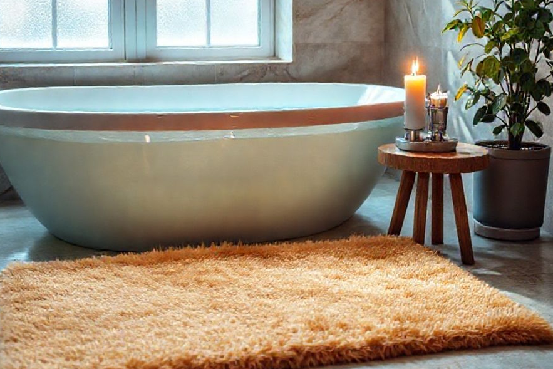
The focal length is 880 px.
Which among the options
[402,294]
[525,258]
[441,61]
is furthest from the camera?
[441,61]

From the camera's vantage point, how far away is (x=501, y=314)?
7.84 ft

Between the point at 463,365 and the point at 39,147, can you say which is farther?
the point at 39,147

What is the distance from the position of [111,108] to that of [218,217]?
3.81 feet

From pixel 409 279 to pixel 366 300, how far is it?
0.88 ft

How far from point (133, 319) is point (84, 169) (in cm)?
77

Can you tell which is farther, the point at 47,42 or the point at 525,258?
the point at 47,42

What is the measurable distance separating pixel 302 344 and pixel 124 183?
1.06 metres

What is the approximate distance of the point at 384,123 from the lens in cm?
332

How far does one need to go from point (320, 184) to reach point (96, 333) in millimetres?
1223

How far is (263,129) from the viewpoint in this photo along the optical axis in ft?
9.79

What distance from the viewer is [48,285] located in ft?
8.68

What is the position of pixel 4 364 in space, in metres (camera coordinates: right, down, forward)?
(-0.63, 0.42, 2.04)

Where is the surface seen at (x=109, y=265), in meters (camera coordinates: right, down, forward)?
(-0.54, 0.26, 2.86)

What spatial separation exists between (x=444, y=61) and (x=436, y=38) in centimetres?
14

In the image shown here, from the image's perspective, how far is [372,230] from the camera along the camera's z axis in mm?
3448

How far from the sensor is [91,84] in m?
4.21

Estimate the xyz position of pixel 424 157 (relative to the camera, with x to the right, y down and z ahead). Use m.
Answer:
(0.50, -0.09, 2.97)

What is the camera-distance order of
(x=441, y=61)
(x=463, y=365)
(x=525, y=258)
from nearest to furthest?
1. (x=463, y=365)
2. (x=525, y=258)
3. (x=441, y=61)

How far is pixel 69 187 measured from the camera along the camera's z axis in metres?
3.01

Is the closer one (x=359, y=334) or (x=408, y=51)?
(x=359, y=334)

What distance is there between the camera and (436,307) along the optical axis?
2.46 metres

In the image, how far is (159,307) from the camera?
2.45m
